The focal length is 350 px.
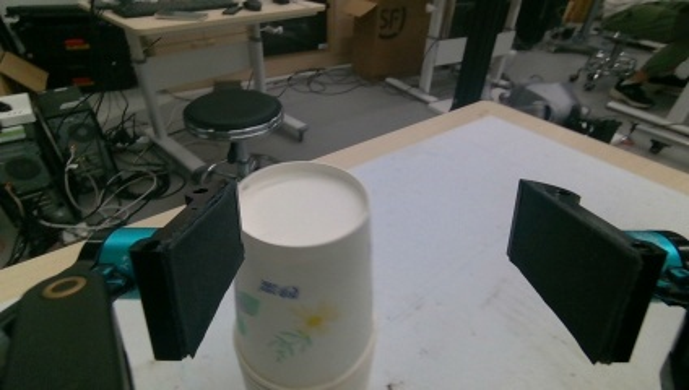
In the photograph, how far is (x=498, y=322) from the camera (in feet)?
0.984

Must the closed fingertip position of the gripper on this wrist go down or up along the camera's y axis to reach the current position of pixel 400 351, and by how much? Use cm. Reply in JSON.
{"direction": "down", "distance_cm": 11.6}

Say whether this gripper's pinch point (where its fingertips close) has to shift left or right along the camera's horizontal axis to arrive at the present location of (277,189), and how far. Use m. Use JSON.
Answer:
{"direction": "left", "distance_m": 0.036}

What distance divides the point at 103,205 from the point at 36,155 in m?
0.318

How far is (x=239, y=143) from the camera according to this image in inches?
47.03

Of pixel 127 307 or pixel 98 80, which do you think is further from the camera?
pixel 98 80

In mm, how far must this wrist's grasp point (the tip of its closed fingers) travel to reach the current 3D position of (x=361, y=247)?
21

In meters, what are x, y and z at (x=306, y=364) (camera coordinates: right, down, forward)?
(-0.016, 0.070, 0.145)

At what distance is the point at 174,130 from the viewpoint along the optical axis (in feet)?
6.278

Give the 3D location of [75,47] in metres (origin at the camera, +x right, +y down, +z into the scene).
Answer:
(-1.598, -0.872, 2.076)

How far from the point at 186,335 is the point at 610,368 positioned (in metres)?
0.330

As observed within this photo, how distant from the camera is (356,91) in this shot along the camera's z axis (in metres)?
2.466

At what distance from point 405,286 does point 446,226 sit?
0.339 feet

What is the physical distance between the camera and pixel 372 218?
402 mm

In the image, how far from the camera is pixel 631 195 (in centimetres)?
46.2

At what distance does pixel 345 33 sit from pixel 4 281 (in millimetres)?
2820

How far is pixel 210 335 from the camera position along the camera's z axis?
28.0 centimetres

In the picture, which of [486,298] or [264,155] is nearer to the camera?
[486,298]

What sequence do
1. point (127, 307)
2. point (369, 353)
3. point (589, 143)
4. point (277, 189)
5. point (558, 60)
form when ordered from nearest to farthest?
point (277, 189) < point (369, 353) < point (127, 307) < point (589, 143) < point (558, 60)

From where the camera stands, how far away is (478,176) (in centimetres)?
48.1

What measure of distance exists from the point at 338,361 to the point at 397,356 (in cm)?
13.9

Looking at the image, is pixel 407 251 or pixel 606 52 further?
pixel 606 52

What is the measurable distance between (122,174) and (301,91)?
1281 mm

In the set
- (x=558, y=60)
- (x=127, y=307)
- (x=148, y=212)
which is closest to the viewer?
(x=127, y=307)

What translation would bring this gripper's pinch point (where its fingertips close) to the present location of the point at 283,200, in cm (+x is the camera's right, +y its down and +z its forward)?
(-3.3, -0.5, 2.1)

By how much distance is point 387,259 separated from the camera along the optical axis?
35.3cm

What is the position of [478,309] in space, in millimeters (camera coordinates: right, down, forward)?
(118, 101, 309)
